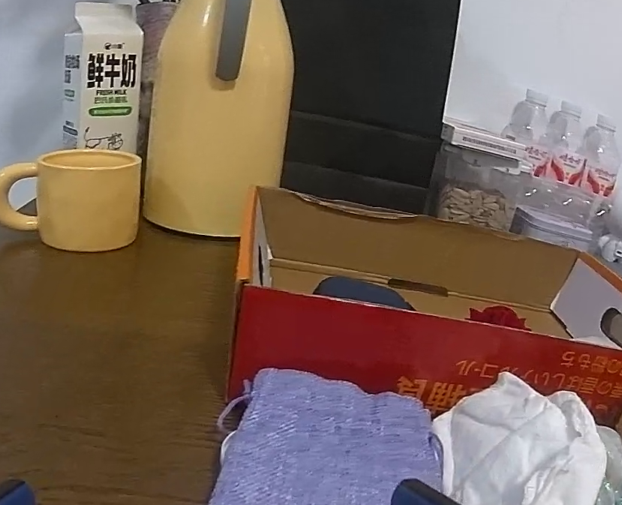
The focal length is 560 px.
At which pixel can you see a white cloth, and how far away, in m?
(518,446), 0.230 m

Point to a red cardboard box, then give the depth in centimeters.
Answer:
(435,363), 28.3 centimeters

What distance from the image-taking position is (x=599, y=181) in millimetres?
761

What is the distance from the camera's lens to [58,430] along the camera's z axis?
0.242 meters

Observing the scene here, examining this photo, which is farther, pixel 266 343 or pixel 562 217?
pixel 562 217

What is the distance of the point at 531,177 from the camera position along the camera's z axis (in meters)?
0.760

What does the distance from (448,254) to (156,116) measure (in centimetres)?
31.0

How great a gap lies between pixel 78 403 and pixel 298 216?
27.1 cm

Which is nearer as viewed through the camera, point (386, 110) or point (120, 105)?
point (120, 105)

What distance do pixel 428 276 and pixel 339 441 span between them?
0.304m

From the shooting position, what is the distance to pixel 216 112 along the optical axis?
0.509m

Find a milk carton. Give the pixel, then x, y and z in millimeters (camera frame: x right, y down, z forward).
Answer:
(105,70), at (-217, -208, 569)

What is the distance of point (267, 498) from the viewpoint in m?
0.207

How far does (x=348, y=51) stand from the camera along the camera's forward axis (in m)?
0.644

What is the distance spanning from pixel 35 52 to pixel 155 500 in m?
0.720

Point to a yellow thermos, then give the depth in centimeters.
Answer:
(217, 100), 50.5 centimeters

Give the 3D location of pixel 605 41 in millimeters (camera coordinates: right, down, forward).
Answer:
(468, -342, 748)

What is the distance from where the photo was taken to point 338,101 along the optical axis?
0.662 meters

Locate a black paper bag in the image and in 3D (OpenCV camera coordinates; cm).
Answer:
(368, 85), at (7.3, -20.1, 65.5)

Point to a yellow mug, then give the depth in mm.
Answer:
[82, 198], 448 mm

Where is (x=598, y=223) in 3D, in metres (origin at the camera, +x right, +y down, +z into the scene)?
(0.444, -0.060, 0.783)

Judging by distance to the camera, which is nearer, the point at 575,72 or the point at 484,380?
the point at 484,380

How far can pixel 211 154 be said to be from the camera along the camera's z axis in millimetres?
521
